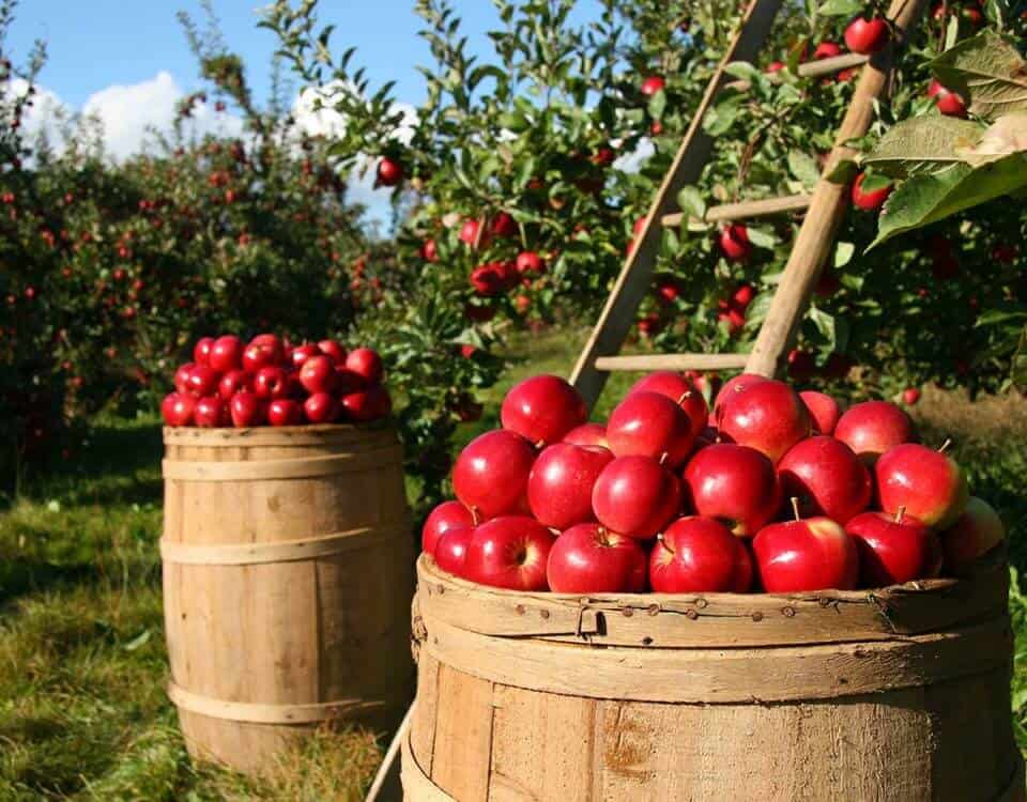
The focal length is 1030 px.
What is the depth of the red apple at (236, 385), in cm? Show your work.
Edges: (218, 393), (250, 375)
Actual span ≈ 10.6 cm
Span in pixels = √((250 - 218)² + (393 - 375)²) = 37 px
Depth = focal length × actual span / span in pixels = 1030 × 10.6 / 37 = 295.1 cm
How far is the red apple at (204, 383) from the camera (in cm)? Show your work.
Edges: (186, 381), (218, 381)
Actual span ≈ 9.5 cm
Span in pixels = 218 - 186 = 32 px
Depth = focal length × actual span / span in pixels = 1030 × 9.5 / 32 = 305.8 cm
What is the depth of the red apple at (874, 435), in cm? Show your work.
Edges: (844, 443), (905, 411)
Actual span ≈ 10.1 cm
Span in pixels = √((905 - 844)² + (443 - 411)²) = 69 px
Depth = focal length × actual span / span in pixels = 1030 × 10.1 / 69 = 150.8 cm
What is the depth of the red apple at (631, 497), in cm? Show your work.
Edges: (591, 497), (681, 497)
Actual span ≈ 11.6 cm
Span in pixels = 681 - 591 = 90 px
Depth = focal length × actual span / span in pixels = 1030 × 11.6 / 90 = 132.8 cm
